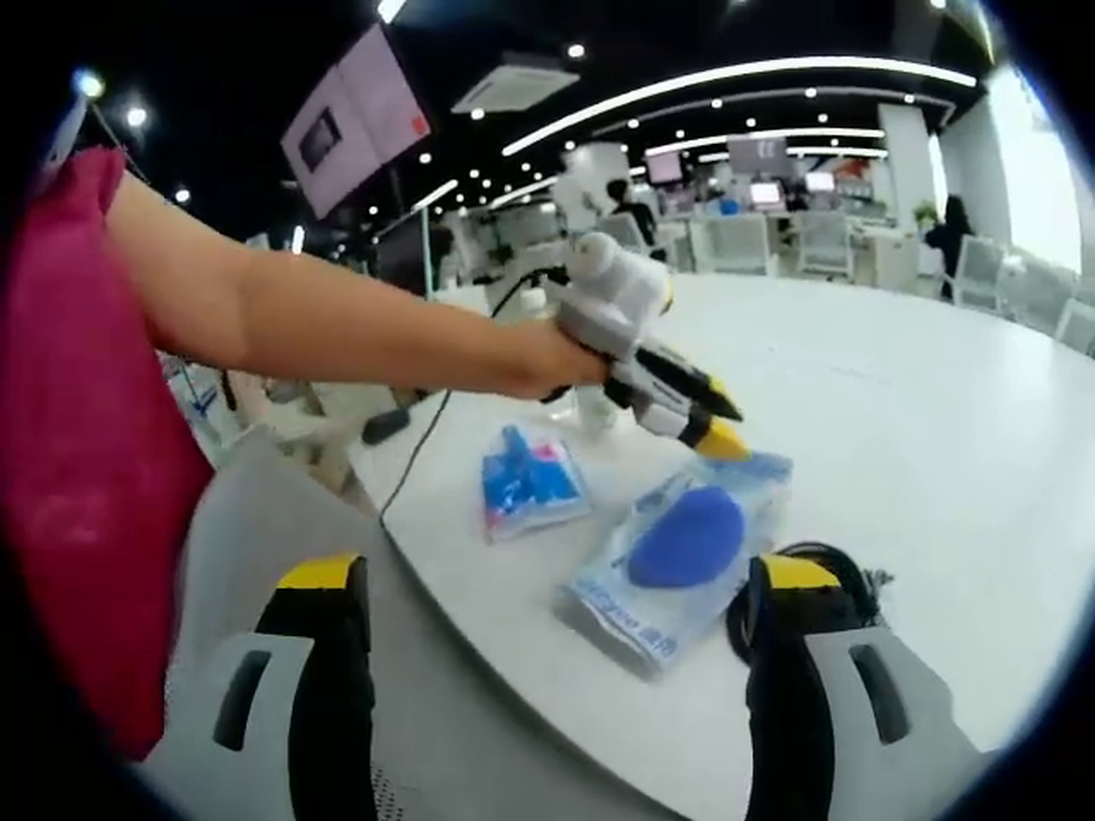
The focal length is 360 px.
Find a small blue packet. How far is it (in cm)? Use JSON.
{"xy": [534, 488], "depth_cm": 33.5}
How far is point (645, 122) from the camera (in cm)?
426.2
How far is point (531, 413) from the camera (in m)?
0.546
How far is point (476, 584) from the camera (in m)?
0.285
